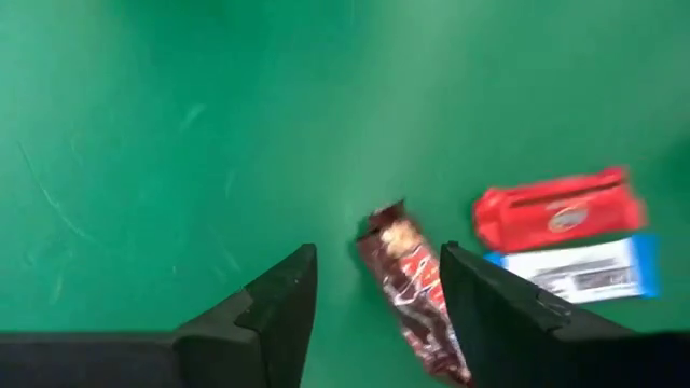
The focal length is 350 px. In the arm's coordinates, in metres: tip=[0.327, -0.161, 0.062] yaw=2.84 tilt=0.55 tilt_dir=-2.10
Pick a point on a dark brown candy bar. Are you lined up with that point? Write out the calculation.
Dark brown candy bar: at (410, 291)
Spot straight below the gripper: (350, 259)
Error right in the picture: about 0.023 m
Error up in the picture: about -0.014 m
Picture right, in the arm's axes = (cos(yaw), sin(yaw)) = (cos(2.84), sin(2.84)) = (-0.955, 0.297)
Picture up, in the arm's axes = (-sin(yaw), cos(yaw)) = (-0.297, -0.955)
Move = error right * picture right + error up * picture up = 0.023 * (-0.955, 0.297) + (-0.014) * (-0.297, -0.955) = (-0.018, 0.020) m
Goal = tip + move = (0.327, -0.161) + (-0.018, 0.020) = (0.309, -0.141) m
Distance to move = sqrt((-0.018)^2 + 0.020^2) = 0.027 m
Lined up (within 0.02 m)? 0.027 >= 0.02, so no
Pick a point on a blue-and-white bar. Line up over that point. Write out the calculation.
Blue-and-white bar: at (569, 268)
Spot straight below the gripper: (350, 259)
Error right in the picture: about 0.109 m
Error up in the picture: about -0.005 m
Picture right, in the arm's axes = (cos(yaw), sin(yaw)) = (cos(2.84), sin(2.84)) = (-0.955, 0.297)
Picture up, in the arm's axes = (-sin(yaw), cos(yaw)) = (-0.297, -0.955)
Move = error right * picture right + error up * picture up = 0.109 * (-0.955, 0.297) + (-0.005) * (-0.297, -0.955) = (-0.103, 0.037) m
Goal = tip + move = (0.327, -0.161) + (-0.103, 0.037) = (0.224, -0.124) m
Distance to move = sqrt((-0.103)^2 + 0.037^2) = 0.109 m
Lined up already (within 0.02 m)? 0.109 >= 0.02, so no
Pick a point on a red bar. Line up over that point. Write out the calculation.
Red bar: at (559, 210)
Spot straight below the gripper: (350, 259)
Error right in the picture: about 0.106 m
Error up in the picture: about 0.025 m
Picture right, in the arm's axes = (cos(yaw), sin(yaw)) = (cos(2.84), sin(2.84)) = (-0.955, 0.297)
Picture up, in the arm's axes = (-sin(yaw), cos(yaw)) = (-0.297, -0.955)
Move = error right * picture right + error up * picture up = 0.106 * (-0.955, 0.297) + 0.025 * (-0.297, -0.955) = (-0.109, 0.008) m
Goal = tip + move = (0.327, -0.161) + (-0.109, 0.008) = (0.218, -0.153) m
Distance to move = sqrt((-0.109)^2 + 0.008^2) = 0.109 m
Lined up already (within 0.02 m)? 0.109 >= 0.02, so no
